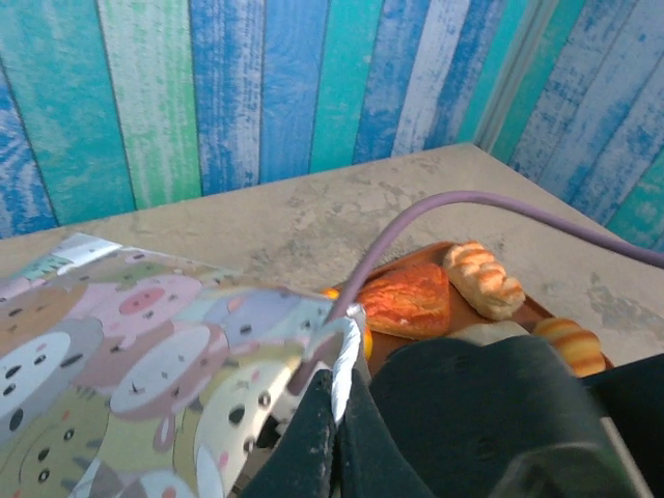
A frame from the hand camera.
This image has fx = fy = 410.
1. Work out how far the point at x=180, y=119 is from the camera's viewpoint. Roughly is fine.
Roughly 53 cm
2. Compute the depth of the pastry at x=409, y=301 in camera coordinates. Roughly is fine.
Roughly 45 cm
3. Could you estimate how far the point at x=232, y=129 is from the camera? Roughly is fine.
Roughly 58 cm
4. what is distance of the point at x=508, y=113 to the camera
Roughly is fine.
Roughly 88 cm
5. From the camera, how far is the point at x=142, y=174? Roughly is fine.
Roughly 54 cm
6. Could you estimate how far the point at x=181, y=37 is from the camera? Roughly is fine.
Roughly 47 cm
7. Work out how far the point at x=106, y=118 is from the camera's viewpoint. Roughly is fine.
Roughly 48 cm
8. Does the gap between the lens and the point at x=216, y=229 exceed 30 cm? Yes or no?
Yes
